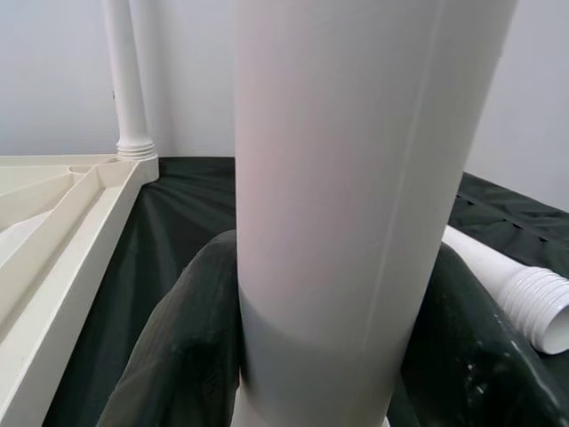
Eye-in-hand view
Who's closer to the camera, the surface at (431,301) or the surface at (39,360)? Answer: The surface at (431,301).
Who's closer to the camera, the surface at (66,295) or the surface at (379,157)? Answer: The surface at (379,157).
Who's closer to the camera, the surface at (45,334) or the surface at (279,360)? Answer: The surface at (279,360).
How far are the surface at (431,301) and the surface at (279,360) from each other? A rough figure will do. Answer: Approximately 0.03 m.
